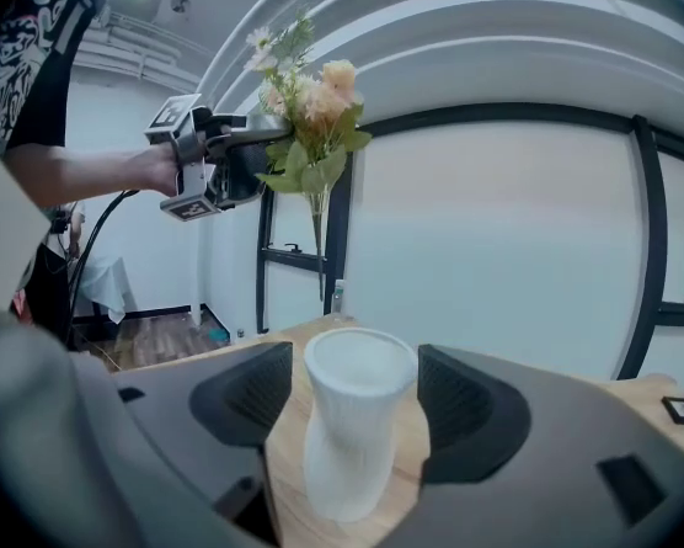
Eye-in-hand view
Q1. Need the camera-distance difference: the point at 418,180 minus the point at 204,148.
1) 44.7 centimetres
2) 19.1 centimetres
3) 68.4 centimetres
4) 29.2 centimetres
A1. 3

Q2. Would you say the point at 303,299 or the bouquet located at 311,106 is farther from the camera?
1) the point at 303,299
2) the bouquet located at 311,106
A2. 1

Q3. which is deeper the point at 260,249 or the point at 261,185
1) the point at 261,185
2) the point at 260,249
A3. 2

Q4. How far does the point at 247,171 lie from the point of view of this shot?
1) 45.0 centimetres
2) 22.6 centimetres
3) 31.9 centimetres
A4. 2

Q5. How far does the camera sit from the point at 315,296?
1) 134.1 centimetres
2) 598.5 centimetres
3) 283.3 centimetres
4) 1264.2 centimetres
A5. 1

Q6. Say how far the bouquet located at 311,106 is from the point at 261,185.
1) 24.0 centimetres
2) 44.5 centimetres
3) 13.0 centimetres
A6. 3

